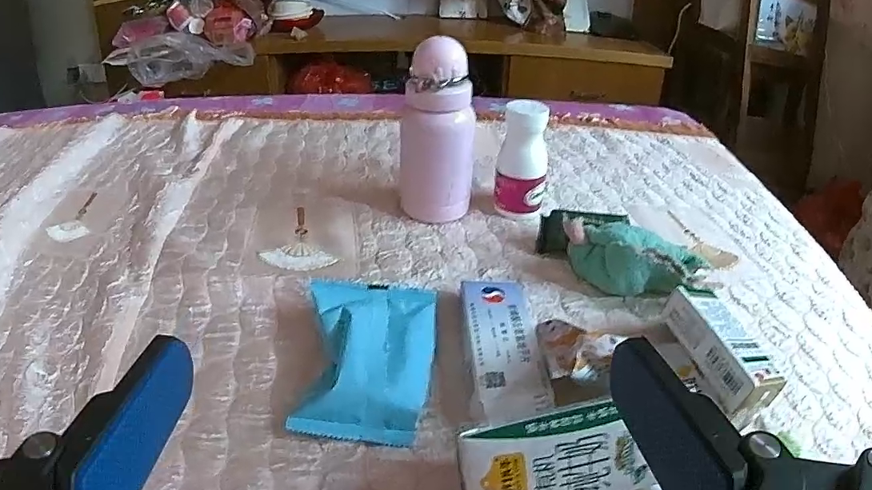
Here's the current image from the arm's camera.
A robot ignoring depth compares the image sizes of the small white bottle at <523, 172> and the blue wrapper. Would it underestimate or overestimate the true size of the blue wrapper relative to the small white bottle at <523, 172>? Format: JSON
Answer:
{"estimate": "overestimate"}
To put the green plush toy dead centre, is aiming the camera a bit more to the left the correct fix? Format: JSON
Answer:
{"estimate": "no"}
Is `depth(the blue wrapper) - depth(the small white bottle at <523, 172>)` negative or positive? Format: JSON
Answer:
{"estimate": "negative"}
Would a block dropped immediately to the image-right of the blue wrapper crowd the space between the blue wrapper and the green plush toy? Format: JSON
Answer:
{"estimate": "yes"}
